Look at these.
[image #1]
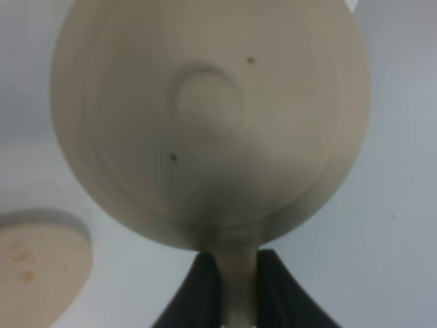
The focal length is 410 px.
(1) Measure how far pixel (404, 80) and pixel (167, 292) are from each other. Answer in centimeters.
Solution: about 27.8 cm
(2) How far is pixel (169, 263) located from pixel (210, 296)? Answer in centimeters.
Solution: about 27.0 cm
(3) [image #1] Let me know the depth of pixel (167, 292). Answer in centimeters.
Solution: about 37.6 cm
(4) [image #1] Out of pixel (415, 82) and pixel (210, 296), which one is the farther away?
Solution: pixel (415, 82)
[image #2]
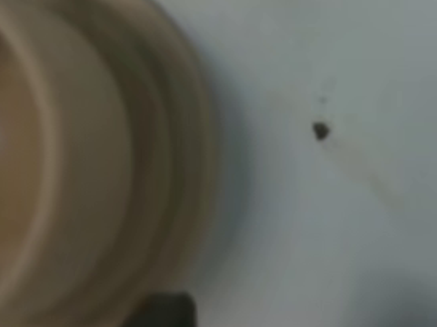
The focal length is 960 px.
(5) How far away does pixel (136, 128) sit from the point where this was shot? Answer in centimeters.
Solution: about 16.4 cm
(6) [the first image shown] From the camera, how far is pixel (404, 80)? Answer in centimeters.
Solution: about 35.2 cm
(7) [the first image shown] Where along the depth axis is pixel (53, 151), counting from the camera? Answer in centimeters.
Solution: about 21.0 cm
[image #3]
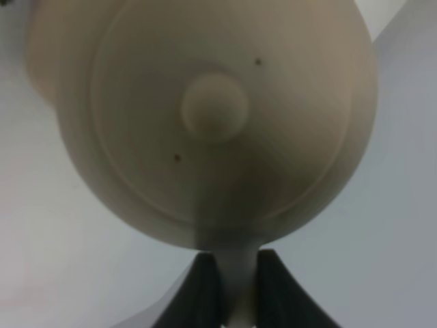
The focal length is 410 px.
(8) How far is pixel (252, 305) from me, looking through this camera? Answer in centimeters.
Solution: about 11.1 cm
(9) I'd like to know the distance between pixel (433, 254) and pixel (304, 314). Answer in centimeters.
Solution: about 45.2 cm
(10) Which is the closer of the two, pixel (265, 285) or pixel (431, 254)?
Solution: pixel (265, 285)
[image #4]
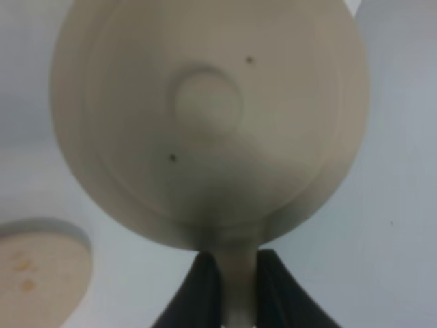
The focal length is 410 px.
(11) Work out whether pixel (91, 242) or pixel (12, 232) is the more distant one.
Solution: pixel (91, 242)
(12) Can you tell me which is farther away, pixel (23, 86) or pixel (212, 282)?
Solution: pixel (23, 86)
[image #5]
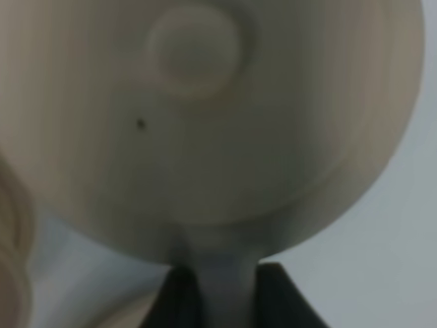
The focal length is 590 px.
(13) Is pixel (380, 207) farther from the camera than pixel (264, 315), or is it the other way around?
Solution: pixel (380, 207)
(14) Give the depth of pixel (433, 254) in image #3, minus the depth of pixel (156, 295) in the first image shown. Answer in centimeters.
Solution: 10.1 cm
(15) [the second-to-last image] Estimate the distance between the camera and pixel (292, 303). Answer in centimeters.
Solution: about 8.6 cm
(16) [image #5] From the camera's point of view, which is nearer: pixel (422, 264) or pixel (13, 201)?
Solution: pixel (13, 201)
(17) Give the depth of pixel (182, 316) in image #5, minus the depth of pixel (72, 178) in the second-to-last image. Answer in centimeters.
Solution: -12.9 cm
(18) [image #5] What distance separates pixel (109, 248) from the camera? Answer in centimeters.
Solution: about 21.6 cm
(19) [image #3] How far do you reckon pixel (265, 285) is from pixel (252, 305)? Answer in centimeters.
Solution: about 1.9 cm
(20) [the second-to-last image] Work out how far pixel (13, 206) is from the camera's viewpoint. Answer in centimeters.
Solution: about 20.7 cm
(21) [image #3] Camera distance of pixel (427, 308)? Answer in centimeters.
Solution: about 49.9 cm
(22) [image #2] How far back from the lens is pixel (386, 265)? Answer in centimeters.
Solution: about 17.1 cm
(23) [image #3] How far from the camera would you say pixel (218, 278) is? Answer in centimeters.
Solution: about 10.6 cm
